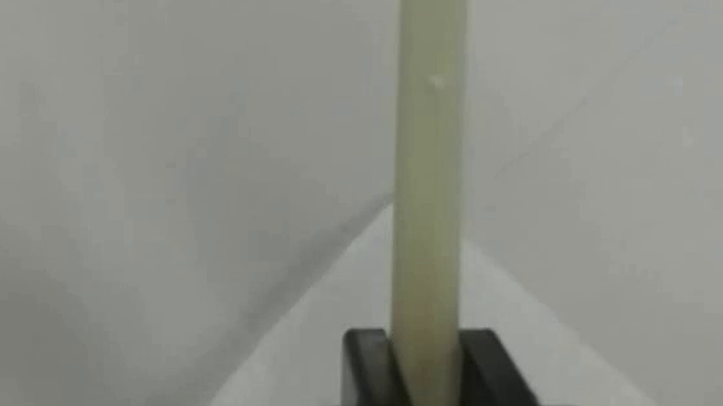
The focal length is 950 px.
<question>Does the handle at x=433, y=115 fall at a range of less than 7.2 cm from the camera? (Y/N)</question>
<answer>N.</answer>
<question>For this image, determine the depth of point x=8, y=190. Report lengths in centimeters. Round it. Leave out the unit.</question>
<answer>31</answer>
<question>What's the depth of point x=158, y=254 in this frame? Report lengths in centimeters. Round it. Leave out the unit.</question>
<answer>30</answer>
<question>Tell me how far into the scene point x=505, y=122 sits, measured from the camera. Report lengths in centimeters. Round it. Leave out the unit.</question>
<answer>29</answer>
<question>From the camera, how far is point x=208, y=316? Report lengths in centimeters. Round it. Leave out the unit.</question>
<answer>30</answer>
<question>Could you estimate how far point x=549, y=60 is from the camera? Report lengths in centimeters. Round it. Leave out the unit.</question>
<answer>29</answer>
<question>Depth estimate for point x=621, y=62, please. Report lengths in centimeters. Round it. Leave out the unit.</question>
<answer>29</answer>
